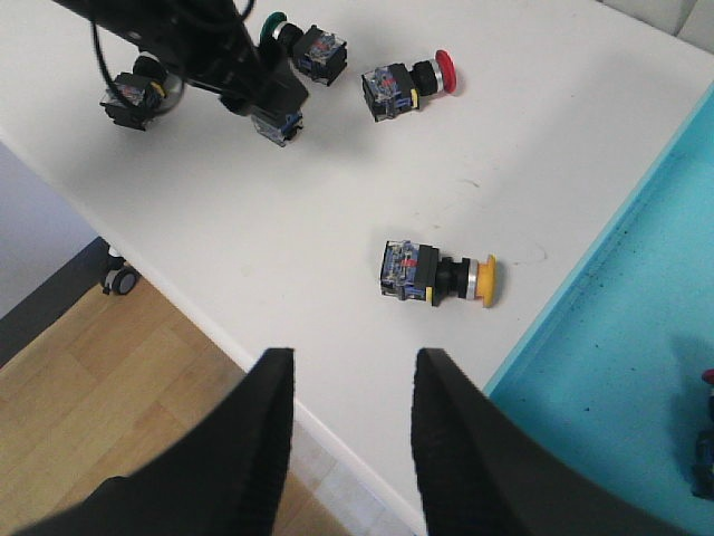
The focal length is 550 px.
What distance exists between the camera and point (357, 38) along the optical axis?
1.764 ft

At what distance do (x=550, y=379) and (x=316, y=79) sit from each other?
32.9 centimetres

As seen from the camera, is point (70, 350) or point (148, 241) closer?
point (148, 241)

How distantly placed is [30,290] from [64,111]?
73.2cm

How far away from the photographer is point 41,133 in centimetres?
50.2

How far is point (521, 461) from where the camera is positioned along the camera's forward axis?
73mm

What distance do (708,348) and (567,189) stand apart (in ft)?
0.508

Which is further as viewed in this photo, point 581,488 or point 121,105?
point 121,105

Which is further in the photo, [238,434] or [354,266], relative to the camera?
[354,266]

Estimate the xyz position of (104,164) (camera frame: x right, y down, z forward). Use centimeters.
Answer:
(-21.7, -7.9, 48.2)

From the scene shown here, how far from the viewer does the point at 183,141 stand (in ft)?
1.605

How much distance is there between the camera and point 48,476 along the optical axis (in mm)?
1057

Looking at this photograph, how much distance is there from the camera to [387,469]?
362mm

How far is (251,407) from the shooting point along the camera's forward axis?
0.284 ft

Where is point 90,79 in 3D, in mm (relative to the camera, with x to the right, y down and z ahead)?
(-250, -167, 527)

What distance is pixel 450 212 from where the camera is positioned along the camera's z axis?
0.447 m

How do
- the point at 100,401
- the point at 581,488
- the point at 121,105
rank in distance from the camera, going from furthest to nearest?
1. the point at 100,401
2. the point at 121,105
3. the point at 581,488

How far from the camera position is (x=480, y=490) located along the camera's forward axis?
0.068m

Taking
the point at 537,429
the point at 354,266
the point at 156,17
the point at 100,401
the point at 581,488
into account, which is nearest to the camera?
the point at 581,488

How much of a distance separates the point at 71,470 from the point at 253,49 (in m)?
1.007

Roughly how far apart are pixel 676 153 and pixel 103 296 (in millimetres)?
1137

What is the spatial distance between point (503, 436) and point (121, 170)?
0.468 m

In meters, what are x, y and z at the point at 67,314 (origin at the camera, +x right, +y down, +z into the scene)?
(-0.622, 0.128, 1.204)
